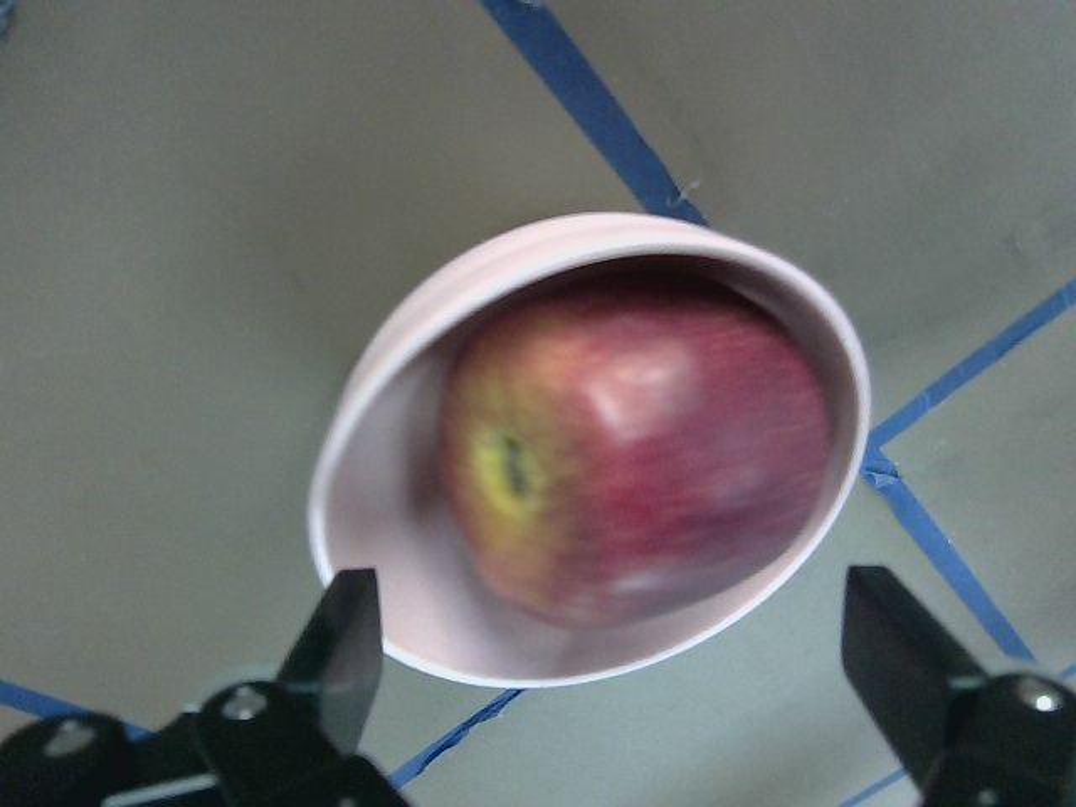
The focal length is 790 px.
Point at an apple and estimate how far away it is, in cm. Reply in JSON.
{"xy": [636, 429], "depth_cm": 14.9}
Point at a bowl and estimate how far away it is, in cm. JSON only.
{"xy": [379, 513], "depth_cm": 19.8}
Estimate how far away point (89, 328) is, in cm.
17.7
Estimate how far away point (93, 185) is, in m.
0.16
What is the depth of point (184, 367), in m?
0.19
